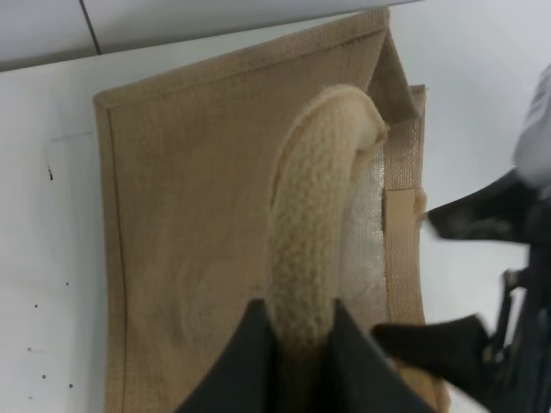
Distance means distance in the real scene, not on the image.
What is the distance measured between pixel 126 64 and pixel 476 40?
0.949 ft

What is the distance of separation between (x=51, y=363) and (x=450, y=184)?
12.77 inches

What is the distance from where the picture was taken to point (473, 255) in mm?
397

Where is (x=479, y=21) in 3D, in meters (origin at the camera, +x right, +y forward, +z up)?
(0.164, 0.435, 0.156)

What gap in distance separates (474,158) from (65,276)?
32.5 cm

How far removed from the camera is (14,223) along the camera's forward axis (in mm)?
398

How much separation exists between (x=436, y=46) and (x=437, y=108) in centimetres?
5.4

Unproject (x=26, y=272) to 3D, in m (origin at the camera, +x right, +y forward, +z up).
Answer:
(-0.189, 0.392, -0.046)

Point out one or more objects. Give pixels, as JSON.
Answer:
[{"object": "handle", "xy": [314, 216]}]

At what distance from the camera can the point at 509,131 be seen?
1.372 ft

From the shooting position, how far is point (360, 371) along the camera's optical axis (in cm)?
8.9

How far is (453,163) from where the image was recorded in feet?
1.330

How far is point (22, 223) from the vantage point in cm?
40.0

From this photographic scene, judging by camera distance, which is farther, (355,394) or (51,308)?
(51,308)

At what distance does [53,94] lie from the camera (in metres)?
0.424

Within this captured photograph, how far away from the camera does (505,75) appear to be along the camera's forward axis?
429 millimetres

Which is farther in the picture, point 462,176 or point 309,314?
point 462,176
